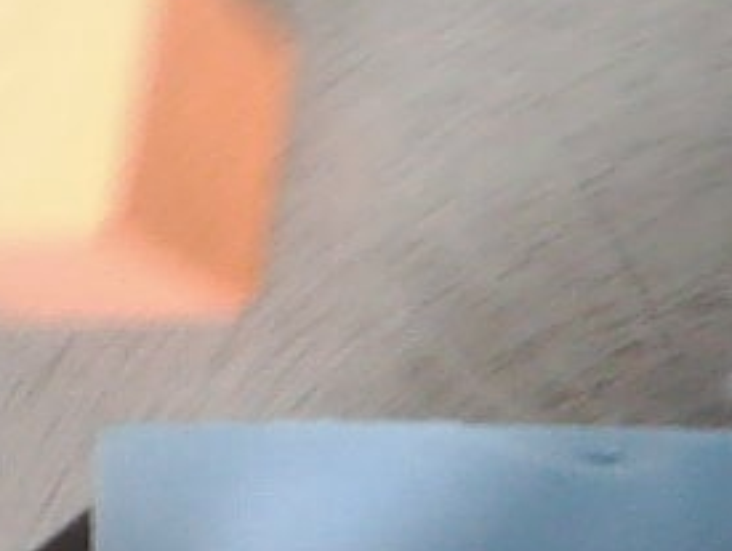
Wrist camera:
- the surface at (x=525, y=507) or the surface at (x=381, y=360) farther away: the surface at (x=381, y=360)
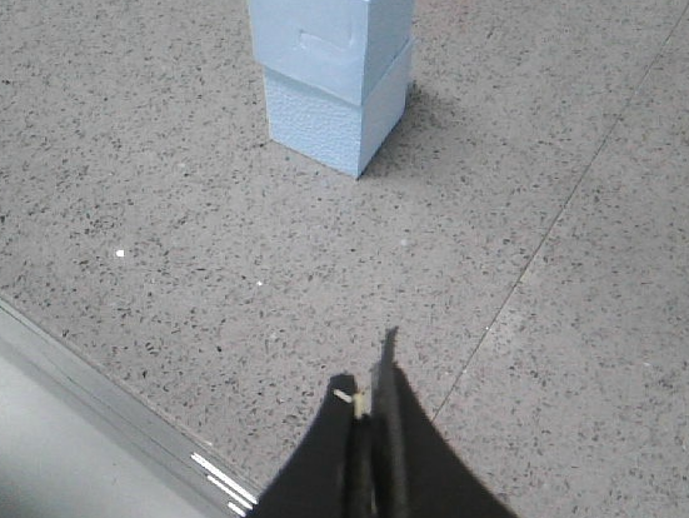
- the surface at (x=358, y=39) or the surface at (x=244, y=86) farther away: the surface at (x=244, y=86)
